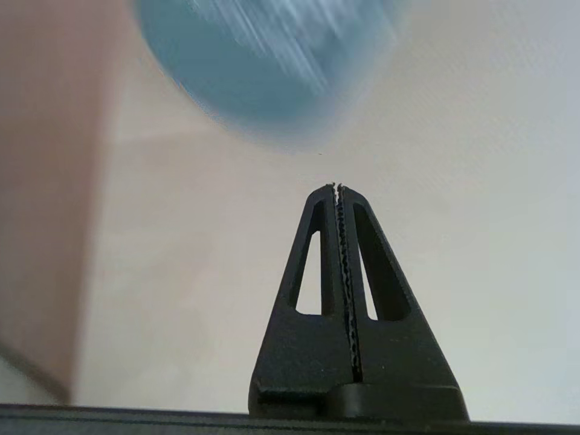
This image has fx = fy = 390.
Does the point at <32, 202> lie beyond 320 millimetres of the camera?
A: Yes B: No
A: Yes
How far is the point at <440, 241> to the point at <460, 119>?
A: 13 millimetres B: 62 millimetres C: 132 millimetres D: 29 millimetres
B: 62 millimetres
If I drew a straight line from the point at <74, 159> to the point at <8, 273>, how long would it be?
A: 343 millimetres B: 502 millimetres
A: 343 millimetres
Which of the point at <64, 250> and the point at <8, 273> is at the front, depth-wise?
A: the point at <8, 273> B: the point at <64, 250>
B: the point at <64, 250>
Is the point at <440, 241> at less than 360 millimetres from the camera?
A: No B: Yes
B: Yes
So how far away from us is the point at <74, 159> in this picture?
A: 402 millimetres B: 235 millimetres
A: 402 millimetres
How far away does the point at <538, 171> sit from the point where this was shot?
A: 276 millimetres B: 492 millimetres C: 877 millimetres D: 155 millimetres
D: 155 millimetres
